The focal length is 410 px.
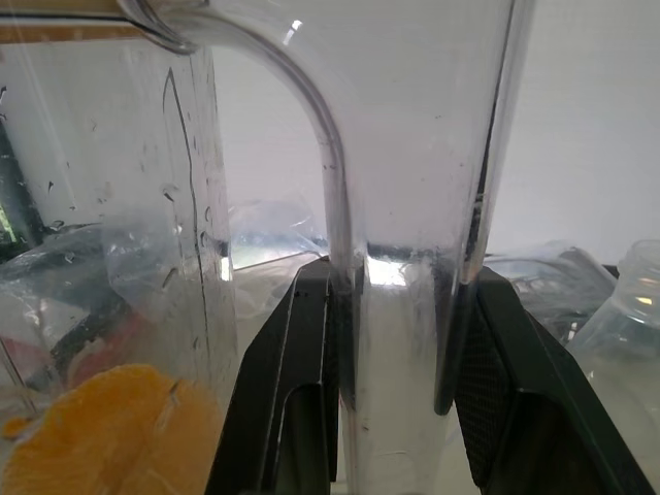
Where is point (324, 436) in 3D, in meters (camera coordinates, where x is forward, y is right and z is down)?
(0.065, 0.000, 0.031)

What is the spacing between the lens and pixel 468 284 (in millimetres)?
72

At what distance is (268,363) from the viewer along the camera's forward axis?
0.063m

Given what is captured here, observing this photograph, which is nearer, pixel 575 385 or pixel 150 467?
pixel 575 385

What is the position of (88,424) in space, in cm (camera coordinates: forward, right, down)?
(8.6, -5.1, 3.8)

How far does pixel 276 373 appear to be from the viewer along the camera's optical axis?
0.202ft

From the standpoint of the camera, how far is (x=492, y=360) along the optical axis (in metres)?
0.063

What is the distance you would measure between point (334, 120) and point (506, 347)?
0.047 metres

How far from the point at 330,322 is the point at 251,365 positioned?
15mm

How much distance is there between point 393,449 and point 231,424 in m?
0.046

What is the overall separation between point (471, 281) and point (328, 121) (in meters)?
0.038

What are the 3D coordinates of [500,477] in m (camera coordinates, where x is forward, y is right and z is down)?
(0.065, 0.029, 0.038)

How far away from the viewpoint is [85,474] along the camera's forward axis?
82 mm

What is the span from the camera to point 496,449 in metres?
0.063

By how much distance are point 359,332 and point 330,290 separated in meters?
0.011

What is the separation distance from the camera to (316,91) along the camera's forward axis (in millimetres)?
73

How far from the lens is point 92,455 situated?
8.3 cm

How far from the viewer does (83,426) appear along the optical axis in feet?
0.282

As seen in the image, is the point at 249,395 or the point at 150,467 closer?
the point at 249,395
